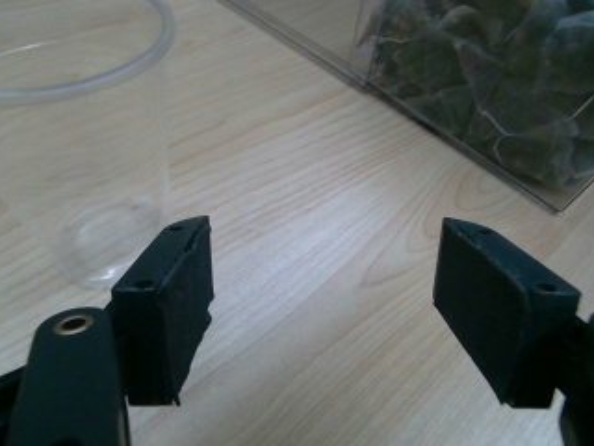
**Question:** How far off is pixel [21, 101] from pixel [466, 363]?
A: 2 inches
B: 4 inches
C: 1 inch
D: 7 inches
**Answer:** D

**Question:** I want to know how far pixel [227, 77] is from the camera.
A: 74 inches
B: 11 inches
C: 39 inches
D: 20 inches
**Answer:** B

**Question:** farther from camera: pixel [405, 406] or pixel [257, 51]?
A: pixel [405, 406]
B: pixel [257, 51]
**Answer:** B

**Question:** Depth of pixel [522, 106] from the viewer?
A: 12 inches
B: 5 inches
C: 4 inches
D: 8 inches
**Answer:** D

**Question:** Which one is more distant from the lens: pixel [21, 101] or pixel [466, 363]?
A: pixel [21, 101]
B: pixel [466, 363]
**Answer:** B

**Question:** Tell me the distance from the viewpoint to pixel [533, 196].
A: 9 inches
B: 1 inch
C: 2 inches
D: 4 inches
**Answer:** A

